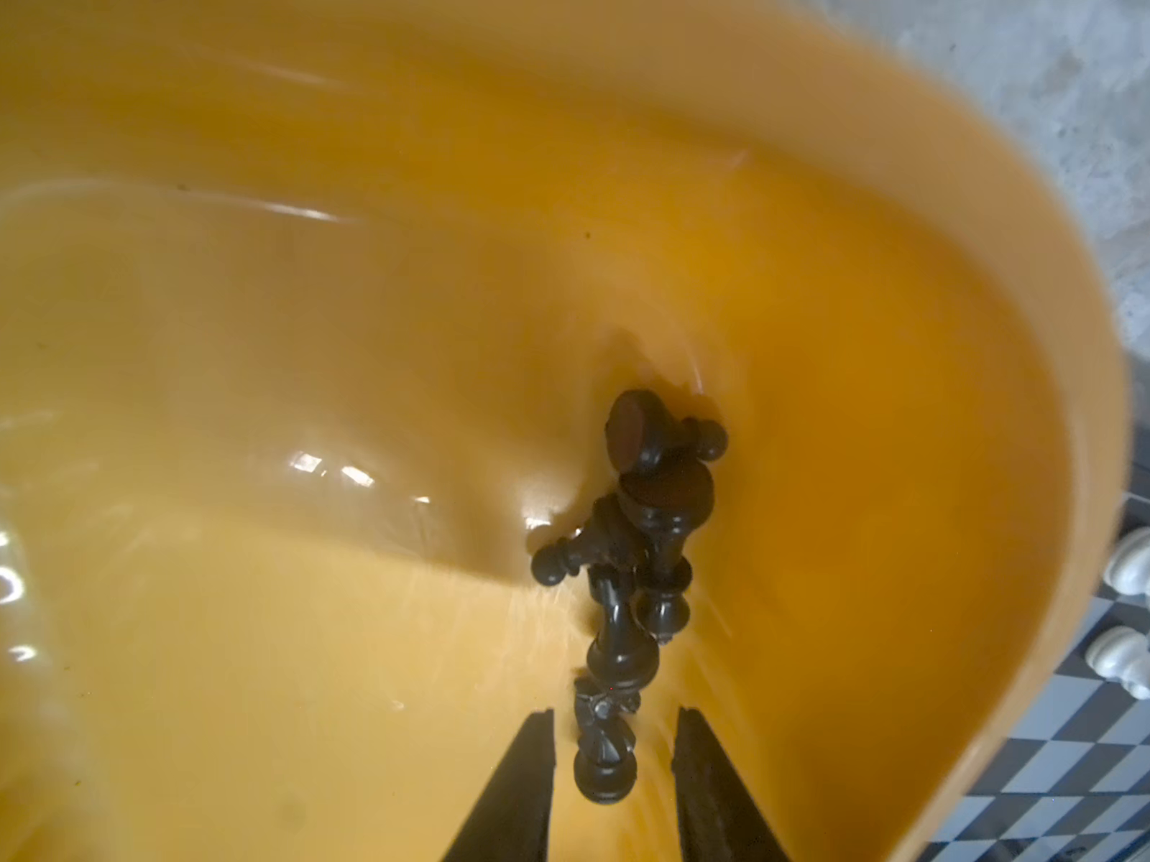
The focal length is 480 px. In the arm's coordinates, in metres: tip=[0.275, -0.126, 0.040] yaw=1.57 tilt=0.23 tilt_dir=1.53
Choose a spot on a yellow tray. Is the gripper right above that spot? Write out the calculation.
Yellow tray: at (248, 374)
Spot straight below the gripper: (591, 651)
Gap right in the image ≈ -0.056 m
Gap up in the image ≈ 0.062 m
Image right, in the arm's axes = (cos(yaw), sin(yaw)) = (cos(1.57), sin(1.57)) = (0.001, 1.000)
Image up, in the arm's axes = (-sin(yaw), cos(yaw)) = (-1.000, 0.001)
Move = gap right × image right + gap up × image up = -0.056 × (0.001, 1.000) + 0.062 × (-1.000, 0.001) = (-0.062, -0.056) m
Goal = tip + move = (0.275, -0.126) + (-0.062, -0.056) = (0.213, -0.182) m
Length of the move = √((-0.062)² + (-0.056)²) = 0.084 m
Lined up (within 0.02 m)? 0.084 ≥ 0.02, so no
